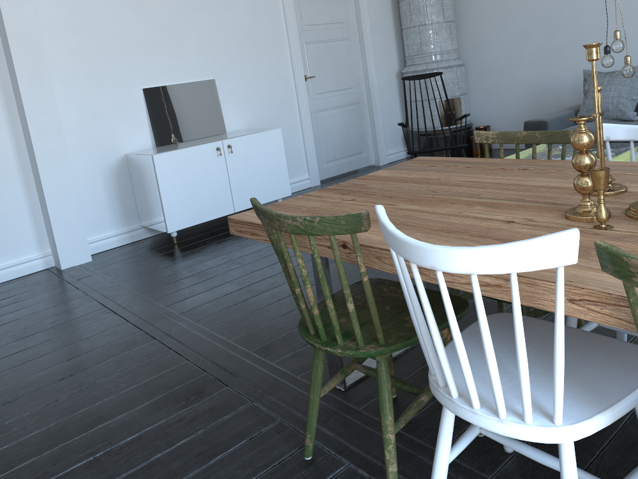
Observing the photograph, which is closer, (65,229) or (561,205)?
(561,205)

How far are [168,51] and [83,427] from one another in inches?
135

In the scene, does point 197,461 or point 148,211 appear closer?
point 197,461

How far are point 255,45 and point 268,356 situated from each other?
3630 millimetres

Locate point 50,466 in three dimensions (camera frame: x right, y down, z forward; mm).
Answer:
(-890, 746, 1975)

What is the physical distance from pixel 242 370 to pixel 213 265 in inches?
59.6

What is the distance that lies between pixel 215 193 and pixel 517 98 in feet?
11.8

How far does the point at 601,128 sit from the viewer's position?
1509 millimetres

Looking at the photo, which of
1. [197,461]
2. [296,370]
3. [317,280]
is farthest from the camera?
[296,370]

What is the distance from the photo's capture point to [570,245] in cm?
92

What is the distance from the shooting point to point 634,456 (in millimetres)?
1619

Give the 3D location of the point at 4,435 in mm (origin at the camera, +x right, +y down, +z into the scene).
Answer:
(-1176, 723, 2209)

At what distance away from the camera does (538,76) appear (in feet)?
19.0

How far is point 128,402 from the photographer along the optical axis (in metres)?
2.30

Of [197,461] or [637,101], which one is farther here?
[637,101]

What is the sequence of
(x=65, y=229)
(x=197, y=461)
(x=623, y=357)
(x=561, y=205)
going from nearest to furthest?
(x=623, y=357) < (x=561, y=205) < (x=197, y=461) < (x=65, y=229)

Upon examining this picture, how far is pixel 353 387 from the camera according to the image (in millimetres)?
2157

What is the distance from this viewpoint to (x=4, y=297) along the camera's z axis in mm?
3817

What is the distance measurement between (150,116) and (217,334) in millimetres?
2566

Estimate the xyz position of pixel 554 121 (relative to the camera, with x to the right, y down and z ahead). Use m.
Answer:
(2.04, -1.02, 4.76)

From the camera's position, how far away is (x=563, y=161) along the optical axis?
1979mm

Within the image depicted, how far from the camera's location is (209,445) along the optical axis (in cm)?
196

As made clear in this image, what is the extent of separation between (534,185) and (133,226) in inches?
147
